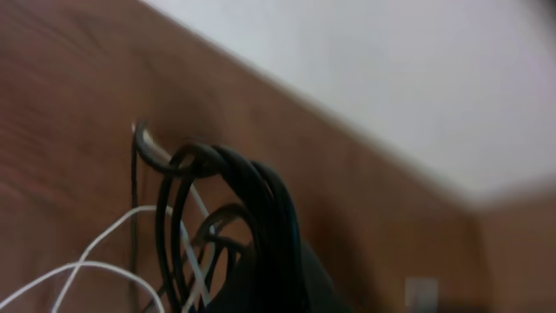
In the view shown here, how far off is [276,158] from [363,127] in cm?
27.0

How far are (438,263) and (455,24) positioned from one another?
1.698 feet

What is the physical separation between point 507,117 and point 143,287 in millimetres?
716

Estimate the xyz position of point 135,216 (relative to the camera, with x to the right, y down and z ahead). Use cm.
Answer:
(-17.5, 7.2, 33.8)

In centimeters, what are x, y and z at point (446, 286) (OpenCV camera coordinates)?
(38.2, 29.8, 64.3)

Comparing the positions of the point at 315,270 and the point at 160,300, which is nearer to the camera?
the point at 315,270

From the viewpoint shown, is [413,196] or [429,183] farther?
[429,183]

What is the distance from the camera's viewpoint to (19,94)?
31.8 cm

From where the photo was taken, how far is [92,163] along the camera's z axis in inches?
13.14

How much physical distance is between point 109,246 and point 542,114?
2.560 ft

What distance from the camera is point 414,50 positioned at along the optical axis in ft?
1.575

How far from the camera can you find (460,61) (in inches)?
19.09

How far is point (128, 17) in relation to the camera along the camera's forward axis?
43.5 cm

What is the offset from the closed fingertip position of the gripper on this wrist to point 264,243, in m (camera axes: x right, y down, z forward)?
(-0.004, -0.009, -0.014)

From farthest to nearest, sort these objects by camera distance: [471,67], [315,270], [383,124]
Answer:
[383,124]
[471,67]
[315,270]

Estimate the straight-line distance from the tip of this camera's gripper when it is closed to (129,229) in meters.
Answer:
0.298

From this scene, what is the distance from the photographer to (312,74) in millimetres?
553

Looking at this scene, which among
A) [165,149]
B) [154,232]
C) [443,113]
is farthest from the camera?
[443,113]

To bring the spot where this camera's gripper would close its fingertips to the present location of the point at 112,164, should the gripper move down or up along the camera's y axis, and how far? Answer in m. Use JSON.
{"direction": "up", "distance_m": 0.024}

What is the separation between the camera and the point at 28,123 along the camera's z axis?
0.313m

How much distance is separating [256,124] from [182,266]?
0.846 ft

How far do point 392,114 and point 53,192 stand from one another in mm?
596

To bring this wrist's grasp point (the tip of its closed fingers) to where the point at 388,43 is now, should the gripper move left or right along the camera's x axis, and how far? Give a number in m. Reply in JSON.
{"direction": "right", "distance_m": 0.185}

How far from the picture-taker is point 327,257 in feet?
1.570

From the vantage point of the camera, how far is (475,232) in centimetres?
82.4

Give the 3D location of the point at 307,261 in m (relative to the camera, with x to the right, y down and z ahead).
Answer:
(0.007, 0.029, 0.077)
